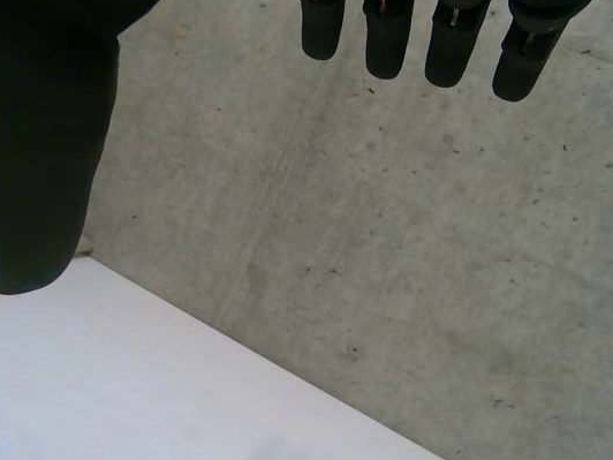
Where along the depth axis is pixel 125,417, counting from the camera? (Unit: mm) Answer in JSON.
Answer:
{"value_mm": 416}
Give the depth of pixel 319,404 relative to the camera. (Unit: mm) Answer in JSON.
Answer:
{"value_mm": 622}
Determine whether pixel 575,188 is positioned farther from the camera than pixel 222,78. Answer in JSON.
Answer:
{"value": false}
From pixel 327,216, how far is pixel 475,269? (Unit: mm) Answer in JSON.
Answer:
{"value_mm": 217}
I want to know how far pixel 475,269 is from the camera. (Unit: mm) Answer in JSON.
Answer:
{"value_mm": 614}
Give the depth of pixel 327,216 relative to the camera. (Unit: mm) Answer in JSON.
Answer:
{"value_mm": 670}
Work out how far pixel 89,219 is from the camera's viewpoint. (Unit: mm) Answer in JSON.
Answer:
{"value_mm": 786}
distance pixel 319,404 and pixel 125,417
(Unit: mm) Answer in JSON.
Answer:
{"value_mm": 286}
